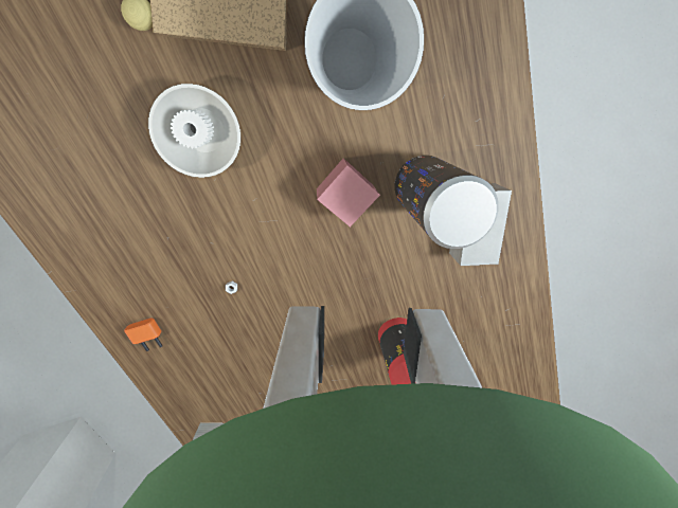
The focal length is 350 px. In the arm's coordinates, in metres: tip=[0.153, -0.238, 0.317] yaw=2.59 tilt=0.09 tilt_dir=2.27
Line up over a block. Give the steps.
Block: at (346, 193)
Going straight down, the gripper lands at: (326, 167)
Gap right in the picture ≈ 0.020 m
Gap up in the picture ≈ -0.017 m
Picture right, in the arm's axes = (cos(yaw), sin(yaw)) = (cos(2.59), sin(2.59)) = (-0.852, 0.524)
Picture up, in the arm's axes = (-sin(yaw), cos(yaw)) = (-0.524, -0.852)
Move = gap right · picture right + gap up · picture up = 0.020 · (-0.852, 0.524) + (-0.017) · (-0.524, -0.852) = (-0.008, 0.025) m
New position = tip + move = (0.153, -0.238) + (-0.008, 0.025) = (0.145, -0.213) m
Distance to move = √((-0.008)² + 0.025²) = 0.026 m
Lined up before the move (within 0.02 m)? 0.026 ≥ 0.02, so no
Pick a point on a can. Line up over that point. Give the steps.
Can: at (446, 201)
Going straight down, the gripper lands at: (326, 167)
Gap right in the picture ≈ 0.096 m
Gap up in the picture ≈ -0.005 m
Picture right, in the arm's axes = (cos(yaw), sin(yaw)) = (cos(2.59), sin(2.59)) = (-0.852, 0.524)
Picture up, in the arm's axes = (-sin(yaw), cos(yaw)) = (-0.524, -0.852)
Move = gap right · picture right + gap up · picture up = 0.096 · (-0.852, 0.524) + (-0.005) · (-0.524, -0.852) = (-0.079, 0.055) m
New position = tip + move = (0.153, -0.238) + (-0.079, 0.055) = (0.074, -0.183) m
Distance to move = √((-0.079)² + 0.055²) = 0.096 m
Lined up before the move (within 0.02 m)? 0.096 ≥ 0.02, so no
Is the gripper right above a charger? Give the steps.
Charger: at (143, 332)
Going straight down, the gripper lands at: (326, 167)
Gap right in the picture ≈ -0.230 m
Gap up in the picture ≈ -0.206 m
Picture right, in the arm's axes = (cos(yaw), sin(yaw)) = (cos(2.59), sin(2.59)) = (-0.852, 0.524)
Picture up, in the arm's axes = (-sin(yaw), cos(yaw)) = (-0.524, -0.852)
Move = gap right · picture right + gap up · picture up = -0.230 · (-0.852, 0.524) + (-0.206) · (-0.524, -0.852) = (0.304, 0.055) m
New position = tip + move = (0.153, -0.238) + (0.304, 0.055) = (0.457, -0.183) m
Distance to move = √(0.304² + 0.055²) = 0.309 m
Lined up (within 0.02 m)? 0.309 ≥ 0.02, so no
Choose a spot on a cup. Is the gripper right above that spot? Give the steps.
Cup: at (363, 50)
Going straight down, the gripper lands at: (326, 167)
Gap right in the picture ≈ 0.036 m
Gap up in the picture ≈ 0.116 m
Picture right, in the arm's axes = (cos(yaw), sin(yaw)) = (cos(2.59), sin(2.59)) = (-0.852, 0.524)
Picture up, in the arm's axes = (-sin(yaw), cos(yaw)) = (-0.524, -0.852)
Move = gap right · picture right + gap up · picture up = 0.036 · (-0.852, 0.524) + 0.116 · (-0.524, -0.852) = (-0.091, -0.080) m
New position = tip + move = (0.153, -0.238) + (-0.091, -0.080) = (0.062, -0.318) m
Distance to move = √((-0.091)² + (-0.080)²) = 0.121 m
Lined up (within 0.02 m)? 0.121 ≥ 0.02, so no
